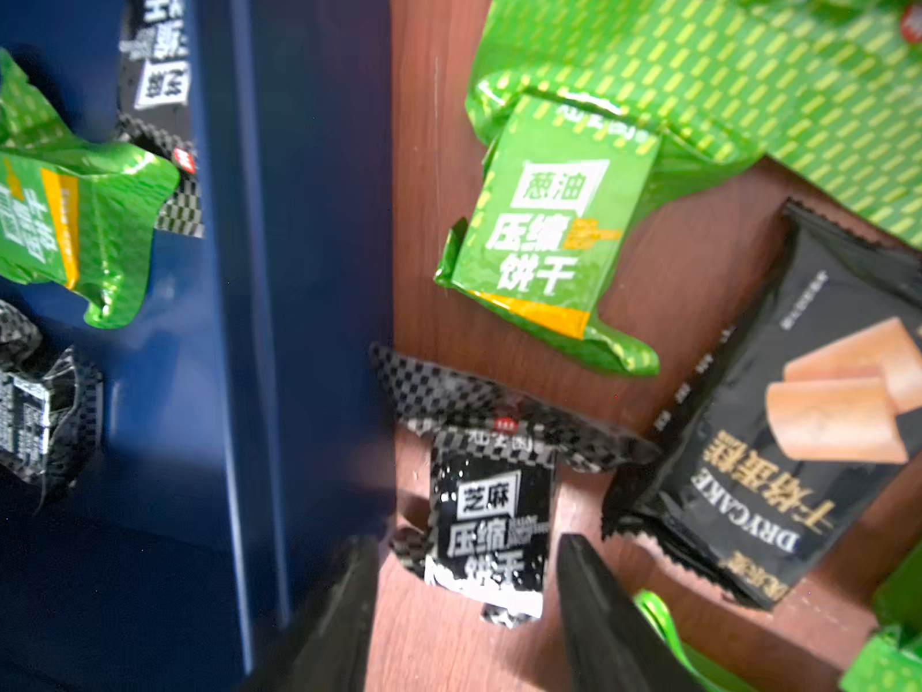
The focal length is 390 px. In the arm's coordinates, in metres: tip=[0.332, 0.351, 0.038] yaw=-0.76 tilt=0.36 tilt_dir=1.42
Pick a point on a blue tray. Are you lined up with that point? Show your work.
Blue tray: at (144, 587)
Spot straight below the gripper: (479, 555)
Gap right in the image ≈ -0.112 m
Gap up in the image ≈ -0.030 m
Image right, in the arm's axes = (cos(yaw), sin(yaw)) = (cos(-0.76), sin(-0.76)) = (0.725, -0.689)
Image up, in the arm's axes = (-sin(yaw), cos(yaw)) = (0.689, 0.725)
Move = gap right × image right + gap up × image up = -0.112 × (0.725, -0.689) + (-0.030) × (0.689, 0.725) = (-0.102, 0.055) m
New position = tip + move = (0.332, 0.351) + (-0.102, 0.055) = (0.230, 0.406) m
Distance to move = √((-0.102)² + 0.055²) = 0.116 m
Lined up (within 0.02 m)? 0.116 ≥ 0.02, so no
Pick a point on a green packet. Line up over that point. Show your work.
Green packet: at (71, 195)
Spot straight below the gripper: (479, 555)
Gap right in the image ≈ -0.110 m
Gap up in the image ≈ 0.083 m
Image right, in the arm's axes = (cos(yaw), sin(yaw)) = (cos(-0.76), sin(-0.76)) = (0.725, -0.689)
Image up, in the arm's axes = (-sin(yaw), cos(yaw)) = (0.689, 0.725)
Move = gap right × image right + gap up × image up = -0.110 × (0.725, -0.689) + 0.083 × (0.689, 0.725) = (-0.023, 0.136) m
New position = tip + move = (0.332, 0.351) + (-0.023, 0.136) = (0.309, 0.487) m
Distance to move = √((-0.023)² + 0.136²) = 0.138 m
Already lined up (within 0.02 m)? 0.138 ≥ 0.02, so no
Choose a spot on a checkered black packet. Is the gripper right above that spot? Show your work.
Checkered black packet: at (18, 402)
Spot straight below the gripper: (479, 555)
Gap right in the image ≈ -0.161 m
Gap up in the image ≈ 0.024 m
Image right, in the arm's axes = (cos(yaw), sin(yaw)) = (cos(-0.76), sin(-0.76)) = (0.725, -0.689)
Image up, in the arm's axes = (-sin(yaw), cos(yaw)) = (0.689, 0.725)
Move = gap right × image right + gap up × image up = -0.161 × (0.725, -0.689) + 0.024 × (0.689, 0.725) = (-0.100, 0.128) m
New position = tip + move = (0.332, 0.351) + (-0.100, 0.128) = (0.232, 0.479) m
Distance to move = √((-0.100)² + 0.128²) = 0.162 m
Lined up (within 0.02 m)? 0.162 ≥ 0.02, so no
